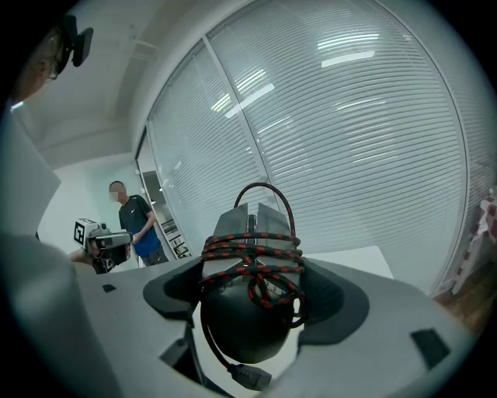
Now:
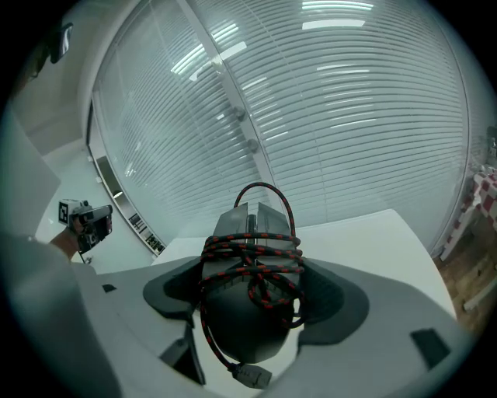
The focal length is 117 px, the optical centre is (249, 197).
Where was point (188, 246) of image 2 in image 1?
hidden
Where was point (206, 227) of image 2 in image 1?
hidden
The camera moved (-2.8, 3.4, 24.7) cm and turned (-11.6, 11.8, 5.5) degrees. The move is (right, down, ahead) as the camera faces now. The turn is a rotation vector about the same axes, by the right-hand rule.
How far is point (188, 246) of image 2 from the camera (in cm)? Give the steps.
Match in image 1: hidden, so can't triangulate
Estimated depth ≈ 65.2 cm
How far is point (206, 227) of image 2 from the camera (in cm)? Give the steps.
Match in image 1: hidden, so can't triangulate
Estimated depth ≈ 62.4 cm
